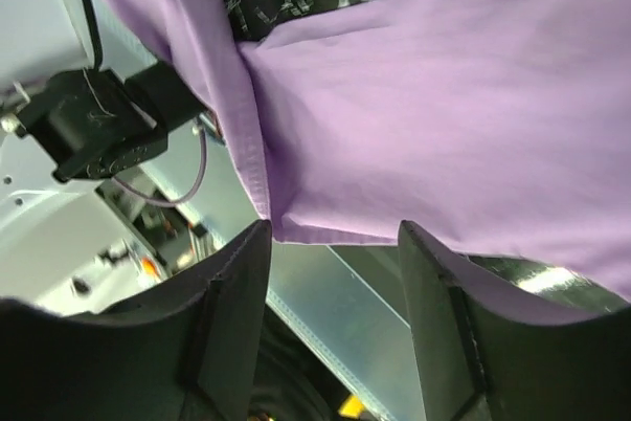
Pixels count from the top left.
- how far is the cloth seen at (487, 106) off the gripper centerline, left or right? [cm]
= 7.9 right
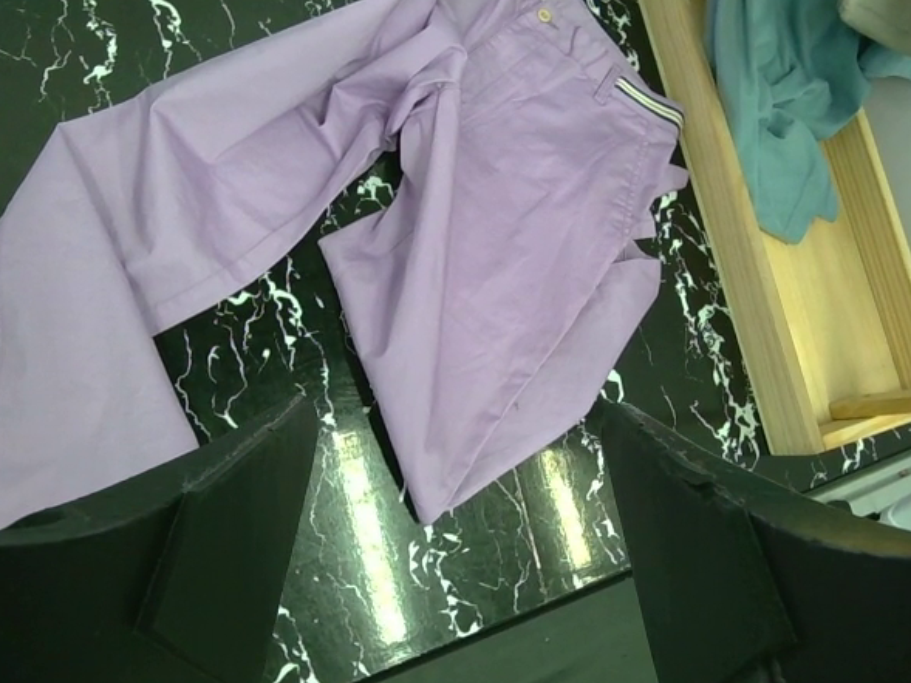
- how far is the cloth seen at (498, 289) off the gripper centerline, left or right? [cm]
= 2.7 right
